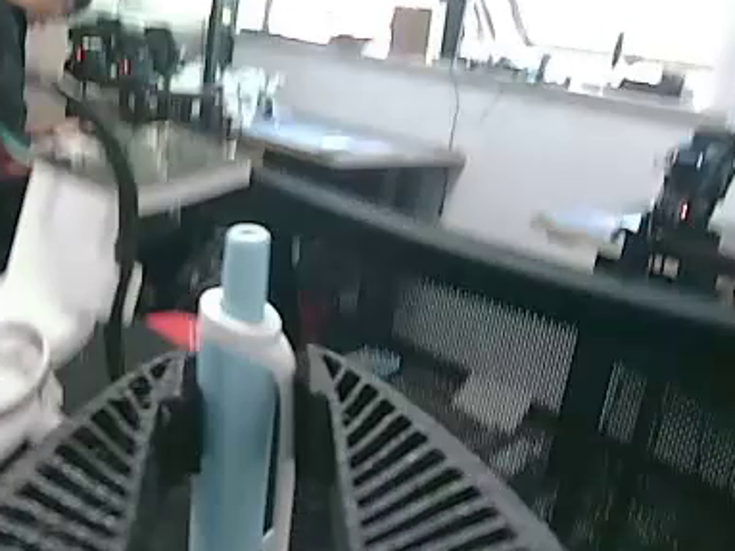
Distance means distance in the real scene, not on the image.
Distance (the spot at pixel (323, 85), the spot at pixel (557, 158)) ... 2.7 feet
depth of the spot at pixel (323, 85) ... 9.4 feet
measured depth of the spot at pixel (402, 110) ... 8.9 feet
